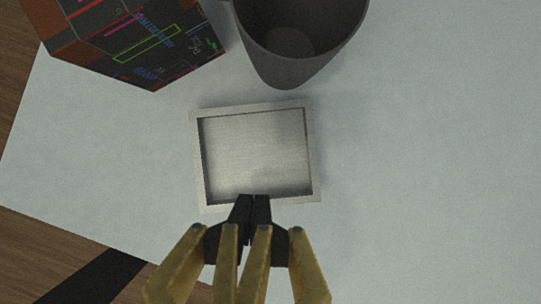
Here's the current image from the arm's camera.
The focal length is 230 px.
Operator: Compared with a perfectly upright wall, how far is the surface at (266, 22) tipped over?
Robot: approx. 5°
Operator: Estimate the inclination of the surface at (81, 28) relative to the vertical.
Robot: approx. 90°
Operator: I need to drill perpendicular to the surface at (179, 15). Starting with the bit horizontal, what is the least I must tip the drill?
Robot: approx. 0°
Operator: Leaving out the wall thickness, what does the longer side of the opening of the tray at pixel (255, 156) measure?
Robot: approx. 0.10 m
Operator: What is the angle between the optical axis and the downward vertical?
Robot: approx. 5°
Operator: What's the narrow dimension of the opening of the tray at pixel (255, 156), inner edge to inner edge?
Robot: approx. 0.08 m
